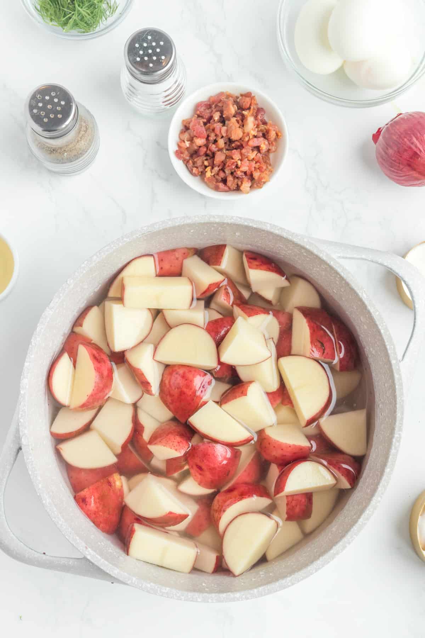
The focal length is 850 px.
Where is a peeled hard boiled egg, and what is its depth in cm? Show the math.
Position in the image: (381, 70)
Edges: (349, 76), (412, 62)
Apparent span = √((412 - 349)² + (76 - 62)²) = 65 px
Actual span ≈ 4.4 cm
Depth = focal length × actual span / apparent span = 850 × 4.4 / 65 = 57.5 cm
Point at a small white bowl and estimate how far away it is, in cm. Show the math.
Position in the image: (188, 113)
Edges: (168, 143), (287, 130)
Apparent span = √((287 - 168)² + (143 - 130)²) = 120 px
Actual span ≈ 8.2 cm
Depth = focal length × actual span / apparent span = 850 × 8.2 / 120 = 58.1 cm
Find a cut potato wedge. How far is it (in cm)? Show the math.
Position in the image: (161, 548)
Edges: (127, 537), (196, 560)
Apparent span = √((196 - 127)² + (560 - 537)²) = 73 px
Actual span ≈ 4.5 cm
Depth = focal length × actual span / apparent span = 850 × 4.5 / 73 = 52.4 cm
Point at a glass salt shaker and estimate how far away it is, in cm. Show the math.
Position in the image: (60, 130)
Edges: (38, 87), (81, 172)
Apparent span = √((81 - 38)² + (172 - 87)²) = 95 px
Actual span ≈ 6.2 cm
Depth = focal length × actual span / apparent span = 850 × 6.2 / 95 = 55.5 cm
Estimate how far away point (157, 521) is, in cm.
53.4
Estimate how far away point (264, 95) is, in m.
0.579
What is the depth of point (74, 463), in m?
0.542
